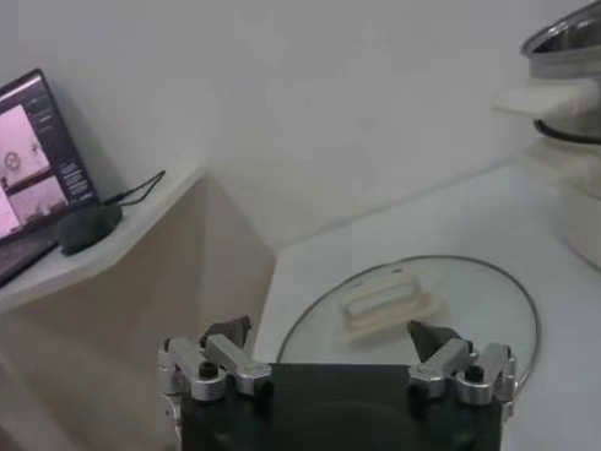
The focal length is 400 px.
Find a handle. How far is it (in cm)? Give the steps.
Position in the image: (551, 99)
Edges: (499, 98), (600, 98)
Size in pixels = 600 − 499 = 101 px
True size ≈ 7.9 cm
Distance = focal length × true size ÷ size in pixels = 400 × 7.9 ÷ 101 = 31.3 cm
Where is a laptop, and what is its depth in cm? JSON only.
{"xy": [6, 180], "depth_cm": 70.3}
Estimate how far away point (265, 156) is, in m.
0.705
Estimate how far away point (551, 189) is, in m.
0.554
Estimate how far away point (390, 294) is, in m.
0.413
